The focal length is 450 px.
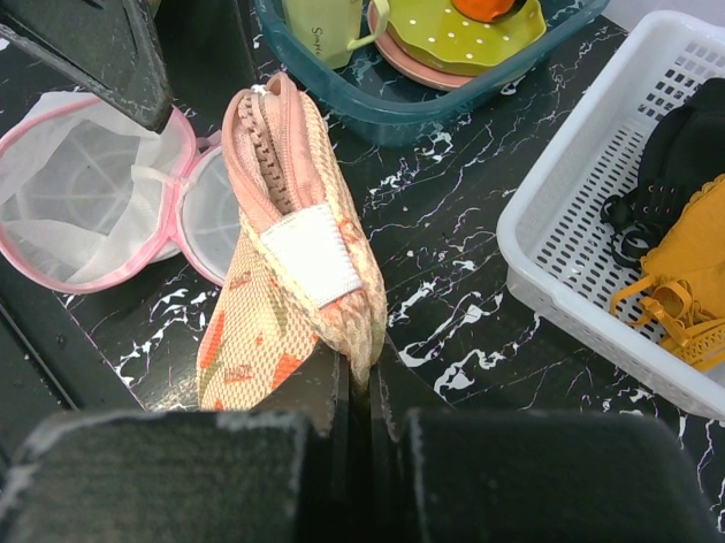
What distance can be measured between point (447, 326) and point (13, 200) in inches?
14.11

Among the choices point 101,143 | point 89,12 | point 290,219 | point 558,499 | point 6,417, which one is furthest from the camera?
point 101,143

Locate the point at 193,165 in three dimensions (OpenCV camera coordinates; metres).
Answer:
(-0.156, -0.098, 0.416)

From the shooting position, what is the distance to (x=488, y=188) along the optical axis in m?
0.460

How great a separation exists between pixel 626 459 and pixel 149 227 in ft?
1.396

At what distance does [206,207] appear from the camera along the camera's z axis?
411 millimetres

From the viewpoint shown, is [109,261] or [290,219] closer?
[290,219]

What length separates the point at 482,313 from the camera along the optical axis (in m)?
0.404

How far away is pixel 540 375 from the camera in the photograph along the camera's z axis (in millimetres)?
384

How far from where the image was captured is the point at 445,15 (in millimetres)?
531

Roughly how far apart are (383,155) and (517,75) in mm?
166

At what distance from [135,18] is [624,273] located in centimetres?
43.4

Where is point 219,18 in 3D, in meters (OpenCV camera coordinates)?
(-0.062, -0.109, 0.194)

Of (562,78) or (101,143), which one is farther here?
(562,78)

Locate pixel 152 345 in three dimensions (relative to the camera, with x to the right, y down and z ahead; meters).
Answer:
(-0.176, 0.062, 0.376)

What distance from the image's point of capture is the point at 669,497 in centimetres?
3.0

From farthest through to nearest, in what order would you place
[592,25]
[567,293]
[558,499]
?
[592,25] > [567,293] > [558,499]

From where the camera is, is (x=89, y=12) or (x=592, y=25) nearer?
(x=89, y=12)

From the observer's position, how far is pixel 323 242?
10.5 cm

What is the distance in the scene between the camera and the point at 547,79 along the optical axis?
0.529 meters

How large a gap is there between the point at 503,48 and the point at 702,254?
30.6cm

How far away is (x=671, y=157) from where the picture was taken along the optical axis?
0.407m

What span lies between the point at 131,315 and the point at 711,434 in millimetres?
503
